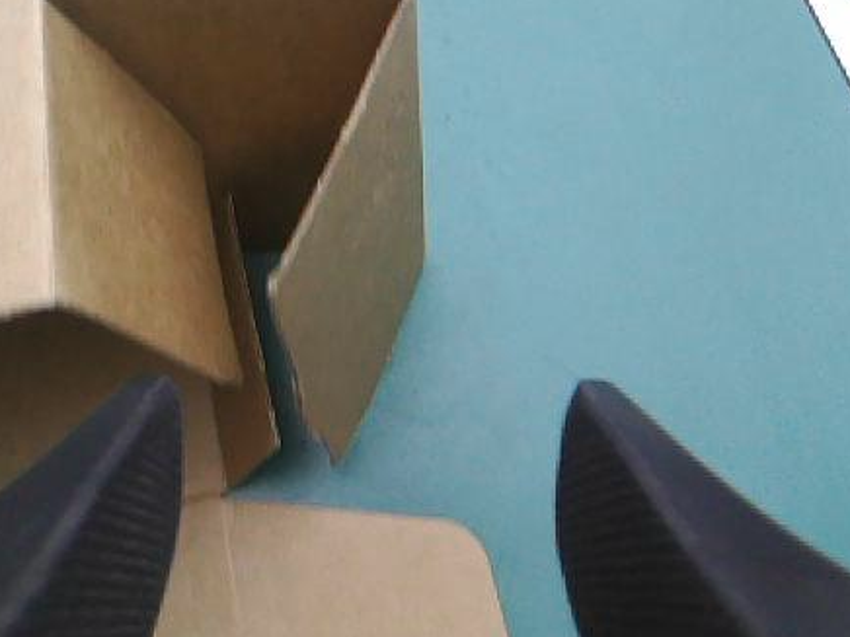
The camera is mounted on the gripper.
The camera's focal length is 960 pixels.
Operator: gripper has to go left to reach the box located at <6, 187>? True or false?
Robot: true
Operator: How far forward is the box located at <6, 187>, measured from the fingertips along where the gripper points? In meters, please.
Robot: about 0.11 meters
